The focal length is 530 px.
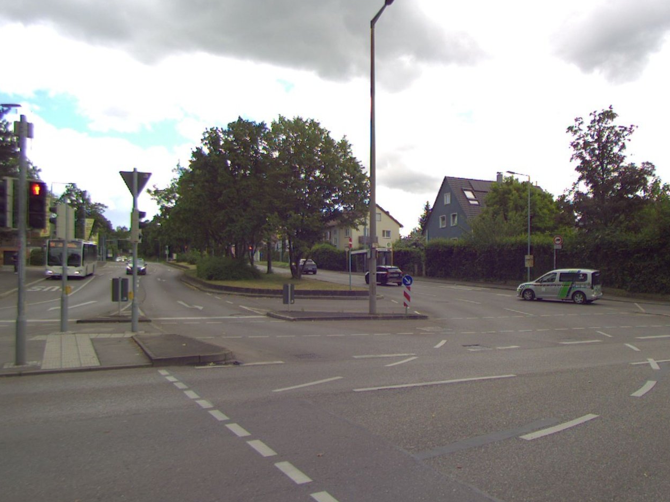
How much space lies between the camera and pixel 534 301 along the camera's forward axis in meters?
25.5

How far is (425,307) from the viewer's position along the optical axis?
22380mm

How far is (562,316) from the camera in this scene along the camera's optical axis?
19334 millimetres

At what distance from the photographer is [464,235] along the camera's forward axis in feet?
155

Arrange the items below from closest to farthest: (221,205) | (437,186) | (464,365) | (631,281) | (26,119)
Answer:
(464,365)
(26,119)
(631,281)
(221,205)
(437,186)

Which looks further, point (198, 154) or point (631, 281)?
point (198, 154)

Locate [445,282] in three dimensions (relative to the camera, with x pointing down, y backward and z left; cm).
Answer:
(237, -4074, -874)

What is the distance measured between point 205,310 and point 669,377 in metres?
15.5

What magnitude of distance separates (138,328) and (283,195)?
23.4m

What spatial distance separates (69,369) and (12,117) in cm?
443

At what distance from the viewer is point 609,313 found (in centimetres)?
2025

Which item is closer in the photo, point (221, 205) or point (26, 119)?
point (26, 119)

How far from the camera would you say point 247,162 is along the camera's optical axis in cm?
3782

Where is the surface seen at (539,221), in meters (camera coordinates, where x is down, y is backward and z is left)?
(-2.72, -48.72, -19.33)

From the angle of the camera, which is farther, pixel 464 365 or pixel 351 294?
pixel 351 294

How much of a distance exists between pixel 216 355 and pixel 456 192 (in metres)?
51.7

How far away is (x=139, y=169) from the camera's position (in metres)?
14.6

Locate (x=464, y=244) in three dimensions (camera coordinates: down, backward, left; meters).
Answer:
(-0.59, -46.13, -11.57)

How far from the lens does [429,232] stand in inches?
2488

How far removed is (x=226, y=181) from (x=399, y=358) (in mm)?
30040

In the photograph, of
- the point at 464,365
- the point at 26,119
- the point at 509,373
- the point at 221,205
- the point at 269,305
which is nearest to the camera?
the point at 509,373

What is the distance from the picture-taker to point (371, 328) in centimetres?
1491

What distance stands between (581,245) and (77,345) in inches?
1282
